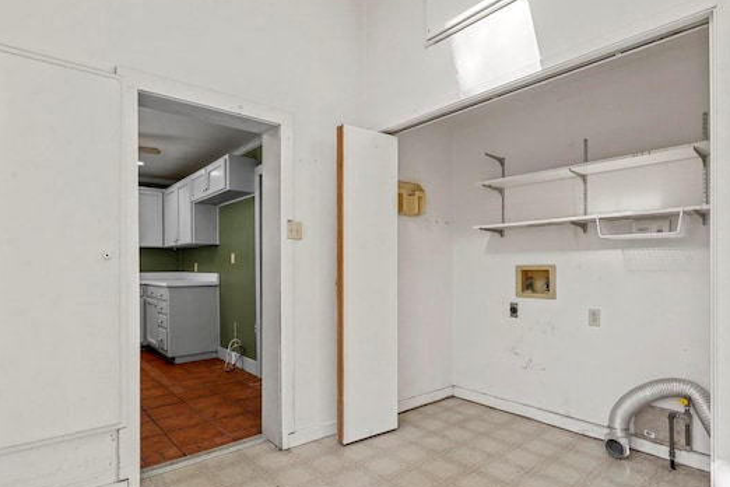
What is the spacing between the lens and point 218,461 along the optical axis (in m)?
2.41

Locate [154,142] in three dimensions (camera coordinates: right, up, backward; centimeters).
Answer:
(-224, 107, -458)

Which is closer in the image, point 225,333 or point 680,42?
point 680,42

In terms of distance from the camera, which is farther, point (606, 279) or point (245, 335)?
point (245, 335)

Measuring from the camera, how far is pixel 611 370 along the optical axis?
8.94 ft

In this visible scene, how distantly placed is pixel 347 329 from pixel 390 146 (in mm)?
1237

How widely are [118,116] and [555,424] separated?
3.21 m

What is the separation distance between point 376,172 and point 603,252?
1.54 m

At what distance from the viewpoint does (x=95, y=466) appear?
1916mm

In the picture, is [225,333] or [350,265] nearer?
[350,265]

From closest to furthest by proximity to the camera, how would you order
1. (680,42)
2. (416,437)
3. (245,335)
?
(680,42)
(416,437)
(245,335)

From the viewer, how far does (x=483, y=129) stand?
11.6ft

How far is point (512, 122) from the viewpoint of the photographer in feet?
11.0

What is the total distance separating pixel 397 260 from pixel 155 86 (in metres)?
1.87

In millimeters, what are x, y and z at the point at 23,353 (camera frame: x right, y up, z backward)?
(-1414, -454, -1743)

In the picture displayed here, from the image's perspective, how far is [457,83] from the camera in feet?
7.97

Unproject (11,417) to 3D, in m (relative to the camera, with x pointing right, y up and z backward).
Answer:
(-1.44, -0.71, -1.71)

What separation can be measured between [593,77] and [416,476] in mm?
2657

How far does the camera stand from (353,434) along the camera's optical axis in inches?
104

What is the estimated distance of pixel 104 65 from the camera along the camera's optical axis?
2.01m

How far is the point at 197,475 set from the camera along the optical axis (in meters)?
2.24

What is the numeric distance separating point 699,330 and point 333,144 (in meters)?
2.37

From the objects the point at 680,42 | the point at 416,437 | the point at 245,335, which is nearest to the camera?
the point at 680,42
